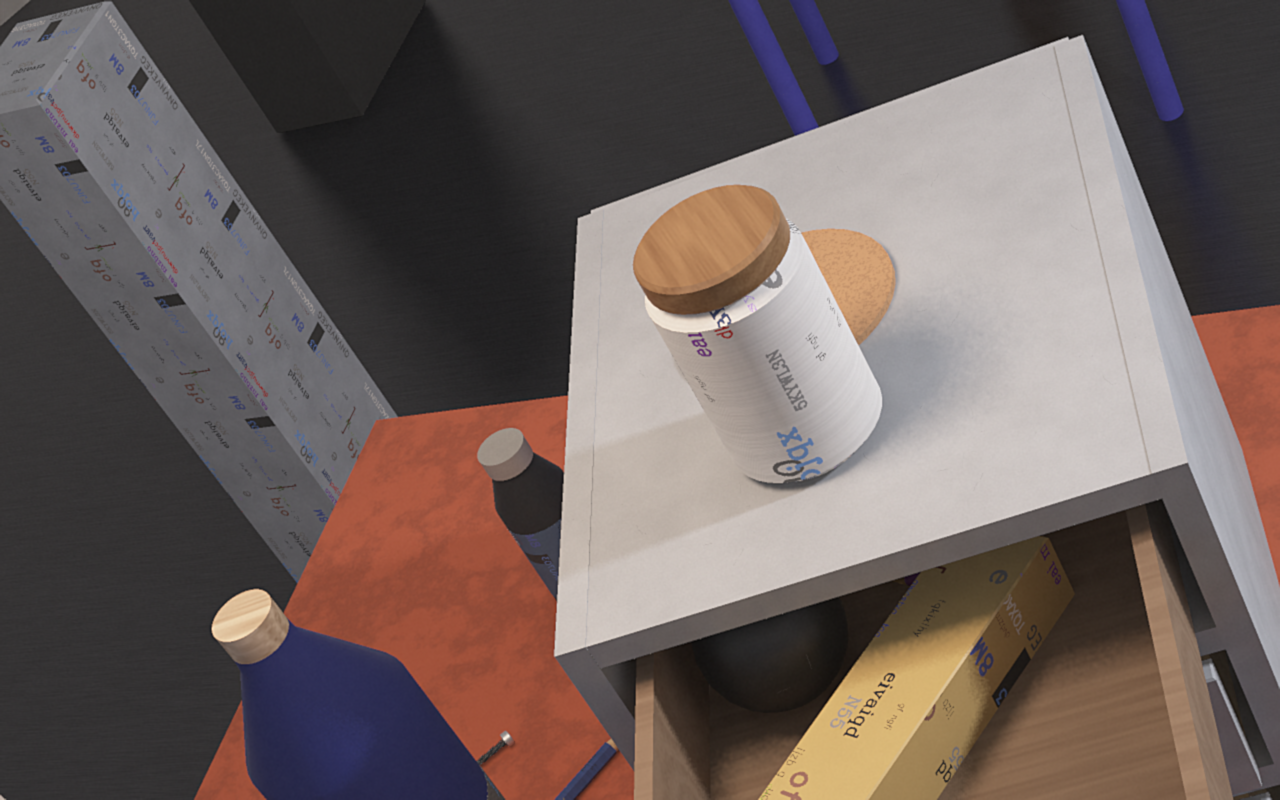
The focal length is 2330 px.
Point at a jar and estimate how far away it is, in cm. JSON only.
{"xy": [757, 334], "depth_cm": 91.8}
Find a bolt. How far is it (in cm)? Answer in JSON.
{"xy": [494, 749], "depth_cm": 136.6}
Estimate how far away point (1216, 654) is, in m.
1.011
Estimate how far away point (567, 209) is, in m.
3.014
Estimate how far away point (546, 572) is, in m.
1.403
